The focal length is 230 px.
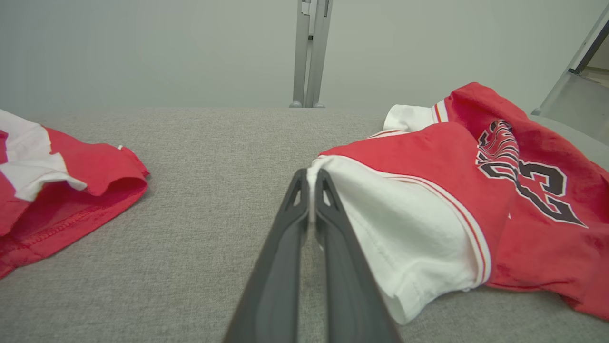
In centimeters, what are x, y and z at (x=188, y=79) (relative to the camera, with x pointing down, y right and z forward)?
(-22.0, -30.4, 60.9)

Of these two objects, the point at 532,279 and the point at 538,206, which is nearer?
the point at 532,279

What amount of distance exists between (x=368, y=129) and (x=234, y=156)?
0.614 ft

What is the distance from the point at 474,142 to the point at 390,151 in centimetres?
10.7

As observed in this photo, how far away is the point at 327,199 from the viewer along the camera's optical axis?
0.301ft

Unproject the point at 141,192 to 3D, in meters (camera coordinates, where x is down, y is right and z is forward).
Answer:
(0.025, -0.135, 0.190)

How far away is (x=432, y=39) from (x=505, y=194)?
2.090 feet

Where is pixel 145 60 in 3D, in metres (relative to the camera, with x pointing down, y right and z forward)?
(-0.251, -0.390, 0.561)

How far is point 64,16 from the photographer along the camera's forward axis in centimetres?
47.3

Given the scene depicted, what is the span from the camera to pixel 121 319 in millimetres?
129

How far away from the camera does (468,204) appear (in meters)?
0.160

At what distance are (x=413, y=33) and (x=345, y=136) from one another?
521 millimetres

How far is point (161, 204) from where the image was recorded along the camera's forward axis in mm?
191

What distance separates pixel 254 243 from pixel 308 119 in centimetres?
21.4

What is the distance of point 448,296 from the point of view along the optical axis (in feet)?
0.510

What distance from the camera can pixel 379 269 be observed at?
12.6cm

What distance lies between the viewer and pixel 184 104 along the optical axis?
0.645m

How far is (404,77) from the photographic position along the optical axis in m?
0.707

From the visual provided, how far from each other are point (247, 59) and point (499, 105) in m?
0.547

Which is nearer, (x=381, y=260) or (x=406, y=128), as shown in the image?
(x=381, y=260)

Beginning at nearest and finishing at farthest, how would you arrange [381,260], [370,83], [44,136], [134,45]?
[381,260] → [44,136] → [134,45] → [370,83]

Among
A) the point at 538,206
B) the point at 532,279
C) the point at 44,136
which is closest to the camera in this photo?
the point at 532,279

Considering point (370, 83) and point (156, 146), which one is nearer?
point (156, 146)
